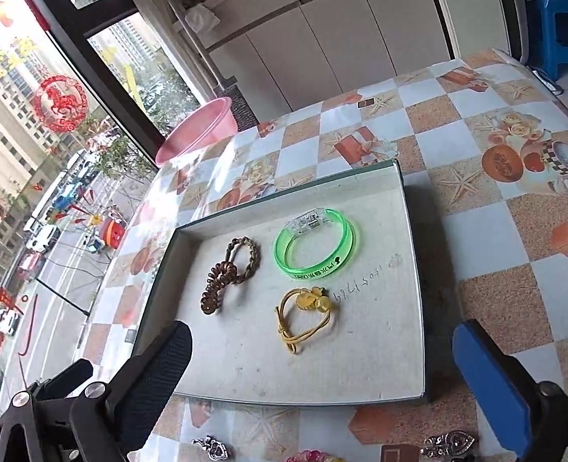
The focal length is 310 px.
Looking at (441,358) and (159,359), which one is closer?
(159,359)

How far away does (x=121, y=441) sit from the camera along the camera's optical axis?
5.9 cm

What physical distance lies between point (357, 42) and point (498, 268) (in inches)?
54.00

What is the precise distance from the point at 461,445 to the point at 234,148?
535 millimetres

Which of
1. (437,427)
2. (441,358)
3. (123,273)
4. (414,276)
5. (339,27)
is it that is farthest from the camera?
(339,27)

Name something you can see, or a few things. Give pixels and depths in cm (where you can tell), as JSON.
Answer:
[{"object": "heart clip", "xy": [215, 447], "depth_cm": 21.4}, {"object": "brown coil hair tie", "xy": [217, 284]}, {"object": "yellow cord hair tie", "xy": [305, 312]}, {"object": "green bangle", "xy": [316, 249]}, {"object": "pink basin", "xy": [199, 127]}, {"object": "silver brooch", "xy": [449, 444], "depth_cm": 13.6}]

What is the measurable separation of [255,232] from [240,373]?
161 millimetres

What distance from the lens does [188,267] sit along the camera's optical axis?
0.387 m

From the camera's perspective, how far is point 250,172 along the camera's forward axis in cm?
45.6

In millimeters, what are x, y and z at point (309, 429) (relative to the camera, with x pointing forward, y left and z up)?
(194, -15, -145)

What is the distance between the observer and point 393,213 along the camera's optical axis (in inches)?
10.76

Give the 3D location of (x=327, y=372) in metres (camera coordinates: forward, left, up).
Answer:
(0.214, -0.030, -0.106)

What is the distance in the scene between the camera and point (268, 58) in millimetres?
1345

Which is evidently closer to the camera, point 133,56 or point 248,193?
point 248,193

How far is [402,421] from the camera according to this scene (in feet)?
0.546

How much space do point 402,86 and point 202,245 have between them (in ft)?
1.205

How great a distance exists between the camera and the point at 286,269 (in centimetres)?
27.9

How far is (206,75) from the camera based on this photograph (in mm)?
1446
